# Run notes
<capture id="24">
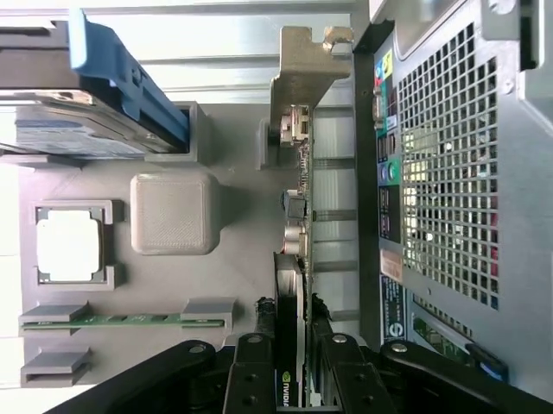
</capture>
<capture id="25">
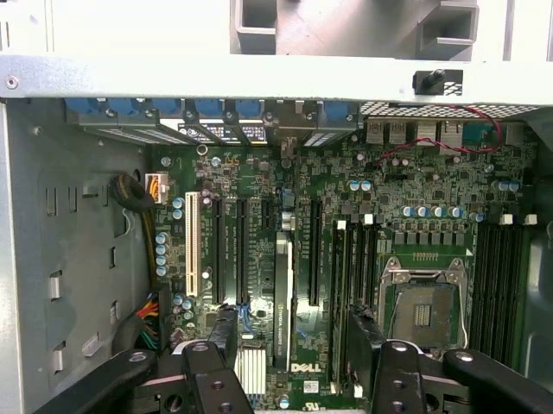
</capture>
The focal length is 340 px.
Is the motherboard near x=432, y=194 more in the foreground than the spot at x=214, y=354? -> No.
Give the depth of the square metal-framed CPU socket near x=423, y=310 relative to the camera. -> About 293 millimeters.
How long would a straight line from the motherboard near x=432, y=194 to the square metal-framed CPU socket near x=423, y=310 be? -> About 101 millimeters.
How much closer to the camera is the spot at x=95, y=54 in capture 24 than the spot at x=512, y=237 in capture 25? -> 190 millimeters.
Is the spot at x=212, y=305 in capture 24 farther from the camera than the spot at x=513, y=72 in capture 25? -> Yes.
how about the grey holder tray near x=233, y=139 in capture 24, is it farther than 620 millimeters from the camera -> No.
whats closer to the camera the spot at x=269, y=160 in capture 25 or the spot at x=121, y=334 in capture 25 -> The spot at x=121, y=334 in capture 25.
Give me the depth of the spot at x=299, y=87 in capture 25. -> About 131 millimeters.
